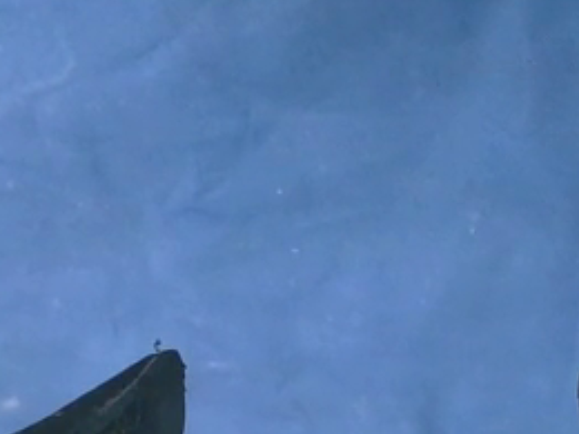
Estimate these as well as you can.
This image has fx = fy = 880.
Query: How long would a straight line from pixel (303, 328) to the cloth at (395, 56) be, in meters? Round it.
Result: About 0.10 meters, straight-line.
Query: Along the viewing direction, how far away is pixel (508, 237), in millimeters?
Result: 244 millimeters.
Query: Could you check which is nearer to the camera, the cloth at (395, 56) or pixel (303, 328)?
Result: Going with the cloth at (395, 56).
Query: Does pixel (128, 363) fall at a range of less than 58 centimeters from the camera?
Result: yes
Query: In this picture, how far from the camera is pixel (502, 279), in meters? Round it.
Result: About 0.25 meters from the camera.
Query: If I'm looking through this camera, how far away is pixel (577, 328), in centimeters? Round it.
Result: 26 centimeters from the camera.
